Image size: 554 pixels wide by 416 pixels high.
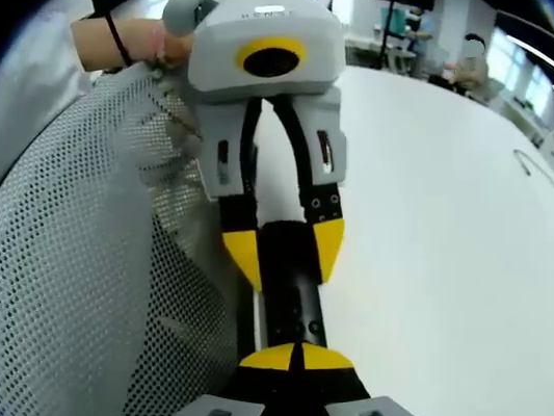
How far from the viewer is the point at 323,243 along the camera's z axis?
13.7cm

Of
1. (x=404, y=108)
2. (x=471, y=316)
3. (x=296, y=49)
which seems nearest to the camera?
(x=296, y=49)

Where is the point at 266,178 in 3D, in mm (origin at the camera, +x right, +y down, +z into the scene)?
(-11, -31, 226)

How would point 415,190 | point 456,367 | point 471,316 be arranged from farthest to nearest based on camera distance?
point 415,190, point 471,316, point 456,367

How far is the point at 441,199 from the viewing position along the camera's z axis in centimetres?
20.1

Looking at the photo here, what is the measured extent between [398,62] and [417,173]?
2.036 m

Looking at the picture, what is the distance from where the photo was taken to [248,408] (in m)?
0.044

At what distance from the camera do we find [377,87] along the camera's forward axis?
1.405 feet

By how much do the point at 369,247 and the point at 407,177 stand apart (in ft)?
0.382

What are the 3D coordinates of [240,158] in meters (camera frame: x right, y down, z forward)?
(-0.022, -0.030, 0.131)

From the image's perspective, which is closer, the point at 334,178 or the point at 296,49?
the point at 296,49

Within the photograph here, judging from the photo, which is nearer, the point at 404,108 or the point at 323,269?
the point at 323,269

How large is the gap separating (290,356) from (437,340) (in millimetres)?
123

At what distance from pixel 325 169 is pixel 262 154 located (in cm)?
13.4

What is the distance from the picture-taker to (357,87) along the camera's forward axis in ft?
1.362

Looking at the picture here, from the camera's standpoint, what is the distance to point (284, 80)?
0.314 feet

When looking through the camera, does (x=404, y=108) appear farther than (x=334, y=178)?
Yes

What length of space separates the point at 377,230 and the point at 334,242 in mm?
67

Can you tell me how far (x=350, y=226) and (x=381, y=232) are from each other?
29 millimetres

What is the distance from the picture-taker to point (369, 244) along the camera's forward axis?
0.171m

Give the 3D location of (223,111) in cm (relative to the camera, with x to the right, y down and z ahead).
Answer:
(-3.2, -5.8, 12.1)

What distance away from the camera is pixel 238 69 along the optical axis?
3.37 inches

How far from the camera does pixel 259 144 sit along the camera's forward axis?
10.54 inches
